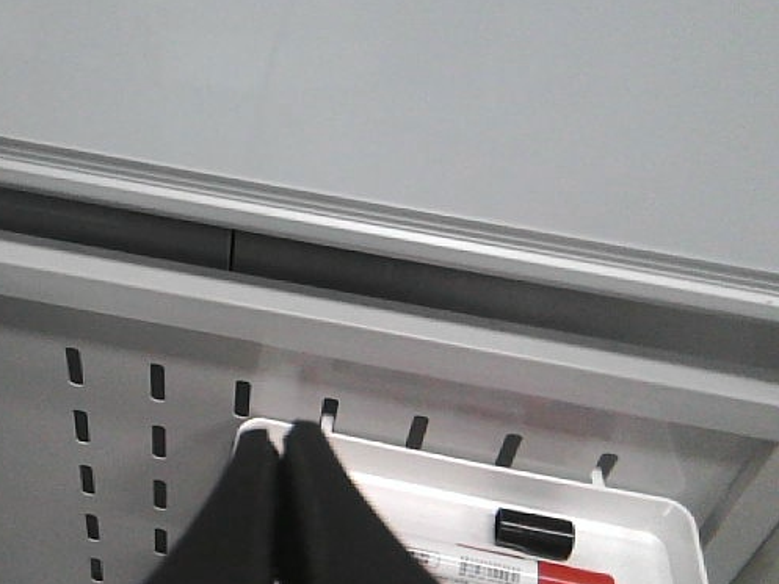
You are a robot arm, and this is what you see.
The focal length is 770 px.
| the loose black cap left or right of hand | Right |
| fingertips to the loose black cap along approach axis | 175 millimeters |
